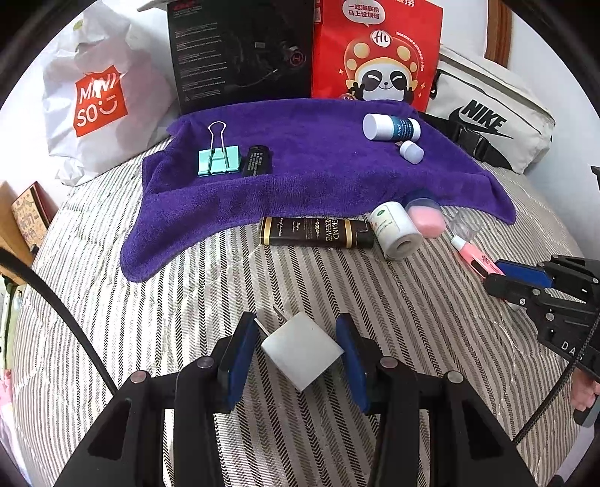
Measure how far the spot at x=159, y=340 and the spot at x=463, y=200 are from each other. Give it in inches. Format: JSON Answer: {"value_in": 11.2}
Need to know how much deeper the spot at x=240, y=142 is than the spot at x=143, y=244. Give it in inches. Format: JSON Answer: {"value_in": 4.3}
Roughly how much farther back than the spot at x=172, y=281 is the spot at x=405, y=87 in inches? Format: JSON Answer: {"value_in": 5.6}
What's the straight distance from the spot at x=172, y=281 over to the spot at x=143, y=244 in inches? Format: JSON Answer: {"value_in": 1.3}
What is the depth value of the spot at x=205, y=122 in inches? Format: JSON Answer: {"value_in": 9.8}
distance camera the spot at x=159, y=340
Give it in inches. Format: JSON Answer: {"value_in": 4.5}
